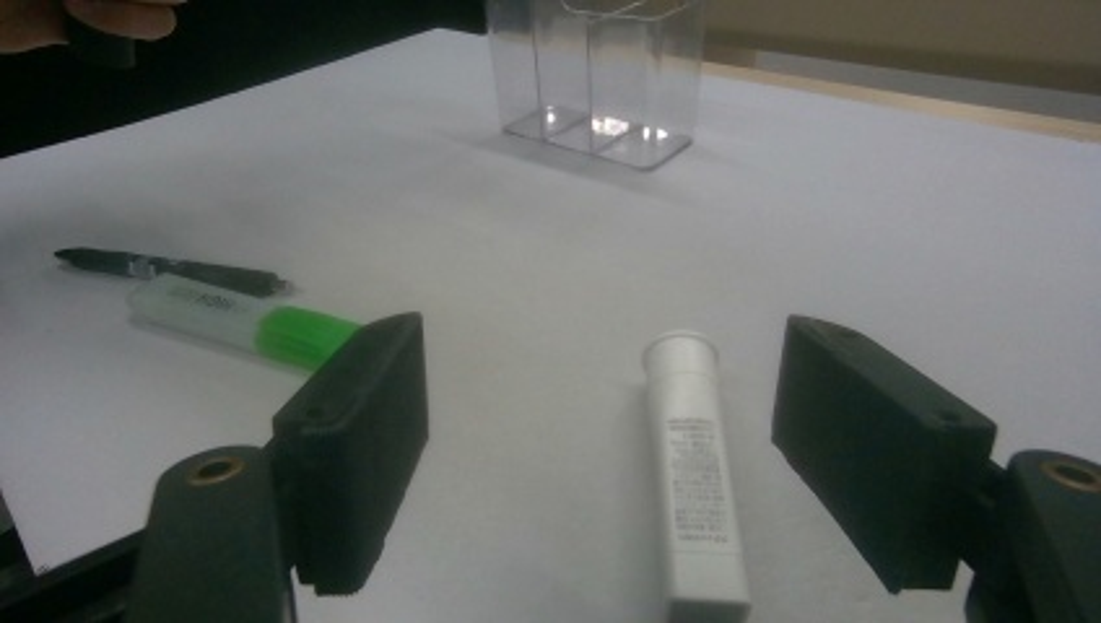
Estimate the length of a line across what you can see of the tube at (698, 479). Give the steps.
Real size ≈ 1.8 cm
Edges: (660, 483), (727, 476)
Size in pixels = sqrt((727 - 660)^2 + (483 - 476)^2) = 67 px
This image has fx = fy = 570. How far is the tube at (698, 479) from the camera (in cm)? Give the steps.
Depth = focal length * real size / size in pixels = 570 * 1.8 / 67 = 15.3 cm
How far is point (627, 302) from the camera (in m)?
0.249
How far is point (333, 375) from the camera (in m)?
0.078
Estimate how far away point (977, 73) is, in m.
1.376
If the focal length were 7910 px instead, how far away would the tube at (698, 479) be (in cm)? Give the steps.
Depth = focal length * real size / size in pixels = 7910 * 1.8 / 67 = 212.5 cm
